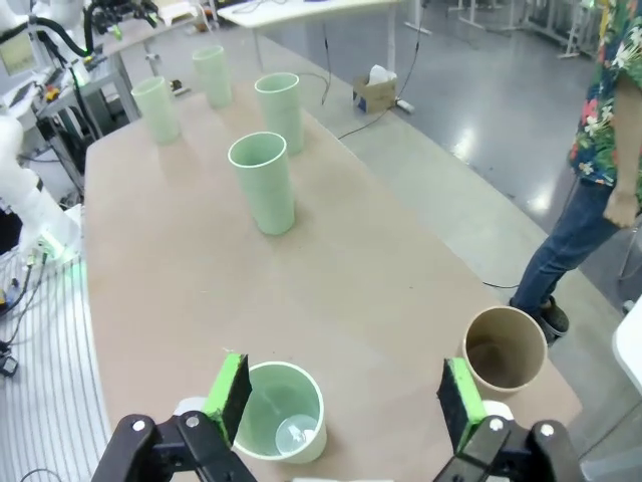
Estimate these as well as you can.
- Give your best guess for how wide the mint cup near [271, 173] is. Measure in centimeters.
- Best guess: 7.5 cm.
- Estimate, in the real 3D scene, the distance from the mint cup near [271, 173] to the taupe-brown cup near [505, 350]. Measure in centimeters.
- ~38.5 cm
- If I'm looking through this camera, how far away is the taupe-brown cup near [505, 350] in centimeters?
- Its depth is about 35.7 cm.
